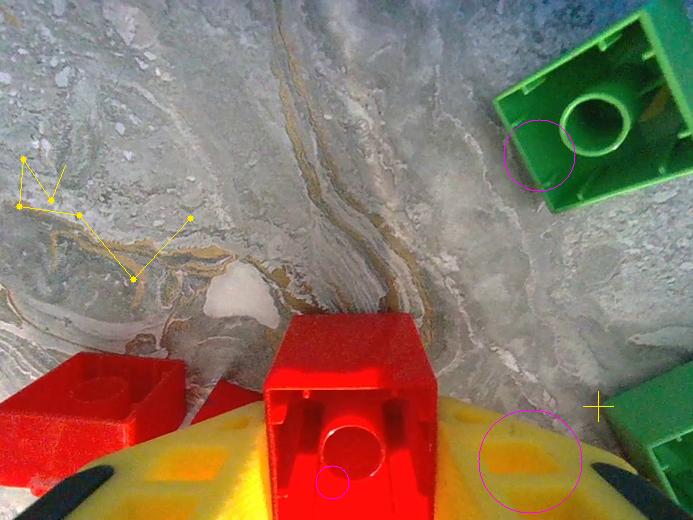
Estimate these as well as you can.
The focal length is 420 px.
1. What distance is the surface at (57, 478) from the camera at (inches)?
3.7 inches.
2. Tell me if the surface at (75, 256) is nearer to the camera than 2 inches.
No.
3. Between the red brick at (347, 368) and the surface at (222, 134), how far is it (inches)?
2.7 inches.
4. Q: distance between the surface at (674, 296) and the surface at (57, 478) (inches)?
6.3 inches.
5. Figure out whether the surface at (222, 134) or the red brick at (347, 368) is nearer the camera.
The red brick at (347, 368).
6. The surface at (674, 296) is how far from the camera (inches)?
4.5 inches.
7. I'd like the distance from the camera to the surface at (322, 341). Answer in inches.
3.9 inches.
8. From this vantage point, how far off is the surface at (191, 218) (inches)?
4.5 inches.
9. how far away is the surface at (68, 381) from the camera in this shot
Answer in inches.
4.2 inches.
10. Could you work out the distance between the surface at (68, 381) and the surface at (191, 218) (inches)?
2.1 inches.
